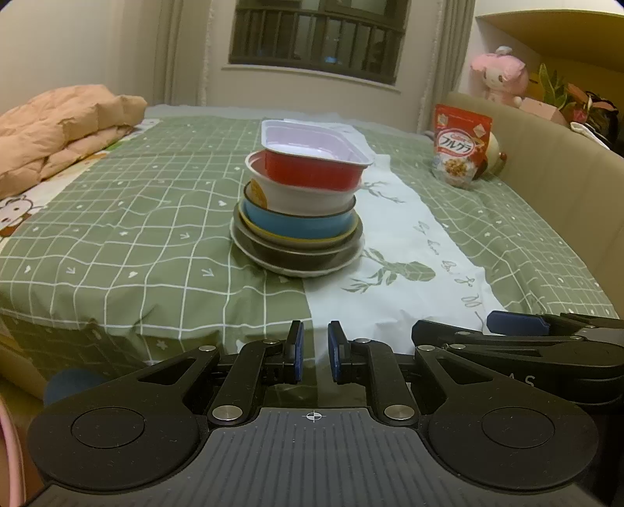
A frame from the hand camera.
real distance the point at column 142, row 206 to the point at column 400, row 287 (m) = 0.430
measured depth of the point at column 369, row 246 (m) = 0.442
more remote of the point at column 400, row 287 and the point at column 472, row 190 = point at column 472, row 190
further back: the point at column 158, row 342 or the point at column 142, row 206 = point at column 142, row 206
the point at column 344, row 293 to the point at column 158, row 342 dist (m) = 0.218
